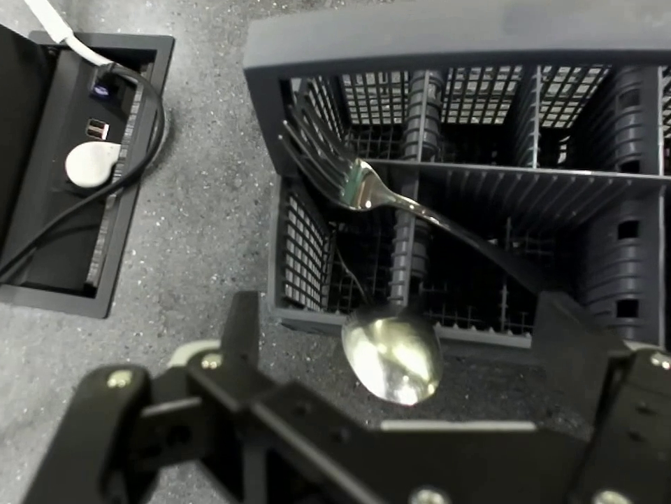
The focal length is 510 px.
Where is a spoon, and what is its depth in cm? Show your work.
Location: (395, 359)
Edges: (371, 308), (419, 402)
Span in pixels = sqrt((419 - 371)**2 + (402 - 308)**2) = 106 px
Real span ~ 4.3 cm
Depth = focal length * real span / span in pixels = 510 * 4.3 / 106 = 20.7 cm
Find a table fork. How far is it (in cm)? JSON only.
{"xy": [369, 189], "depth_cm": 22.2}
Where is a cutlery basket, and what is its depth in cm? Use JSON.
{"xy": [498, 183], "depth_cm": 23.1}
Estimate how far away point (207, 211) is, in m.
0.38
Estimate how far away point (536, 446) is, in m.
0.09
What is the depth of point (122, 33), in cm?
43.2
